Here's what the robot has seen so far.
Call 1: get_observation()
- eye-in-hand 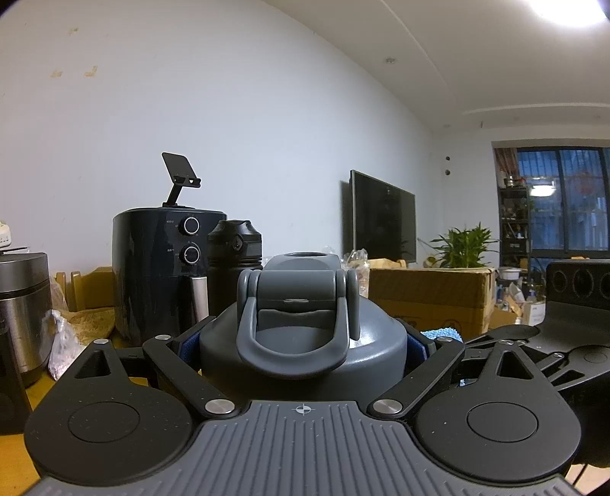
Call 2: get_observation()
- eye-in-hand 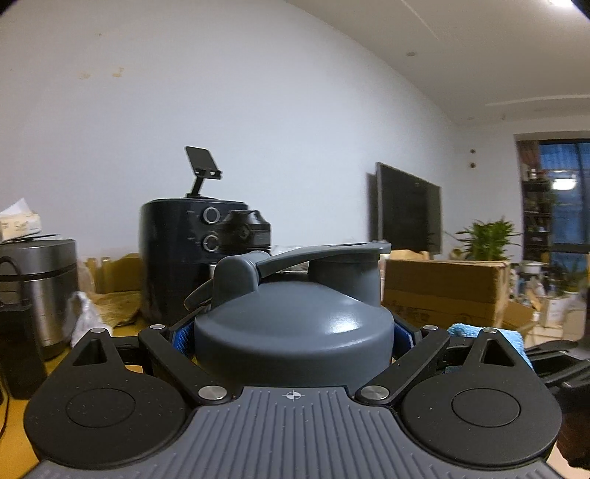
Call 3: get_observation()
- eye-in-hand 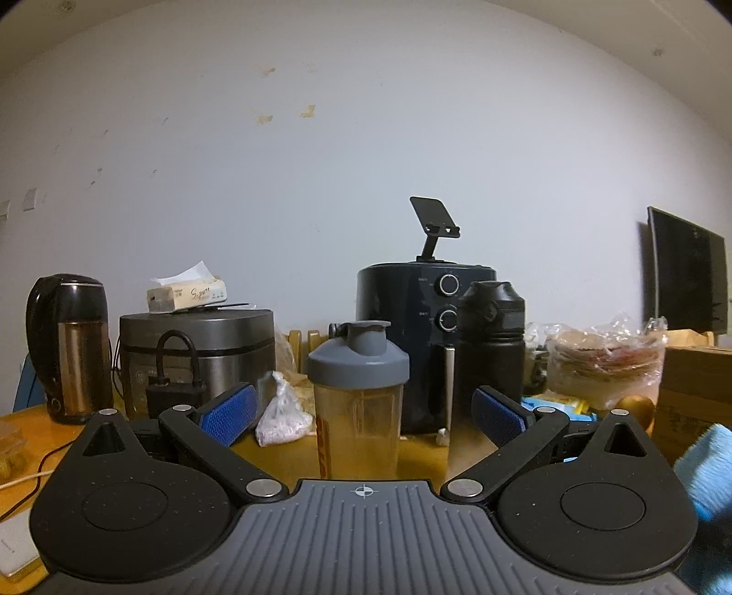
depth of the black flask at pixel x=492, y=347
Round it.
0.3 m
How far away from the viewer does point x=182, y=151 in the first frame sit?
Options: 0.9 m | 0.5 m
0.9 m
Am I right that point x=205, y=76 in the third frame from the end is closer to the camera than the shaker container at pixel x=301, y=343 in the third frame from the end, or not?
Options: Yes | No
No
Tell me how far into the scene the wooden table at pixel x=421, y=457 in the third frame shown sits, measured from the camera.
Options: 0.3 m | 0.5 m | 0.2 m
0.5 m
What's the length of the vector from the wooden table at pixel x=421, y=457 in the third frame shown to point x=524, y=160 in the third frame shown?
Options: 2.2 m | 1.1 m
1.1 m
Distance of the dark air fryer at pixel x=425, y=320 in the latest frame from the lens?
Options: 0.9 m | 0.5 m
0.5 m
